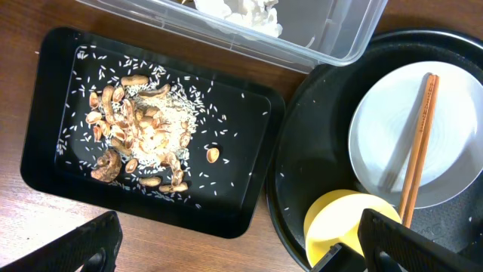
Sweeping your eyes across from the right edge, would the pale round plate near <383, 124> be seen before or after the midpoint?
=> before
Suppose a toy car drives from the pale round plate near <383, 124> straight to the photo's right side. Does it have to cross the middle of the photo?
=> no
